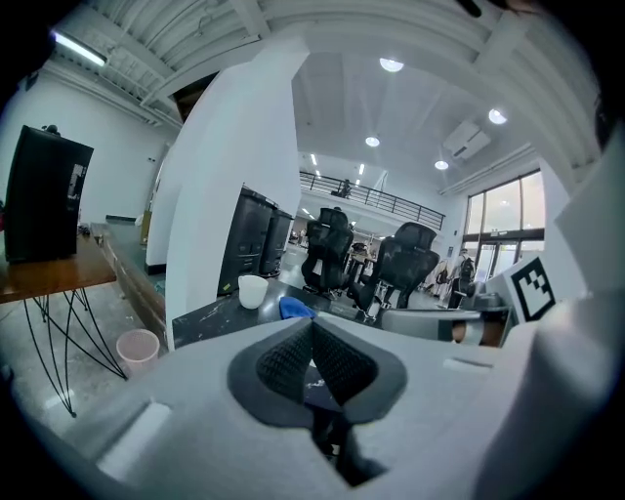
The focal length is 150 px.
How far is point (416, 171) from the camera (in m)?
5.245
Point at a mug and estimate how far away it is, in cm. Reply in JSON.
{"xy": [253, 290], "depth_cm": 38.3}
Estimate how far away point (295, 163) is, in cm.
322.8
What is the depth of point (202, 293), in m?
0.707
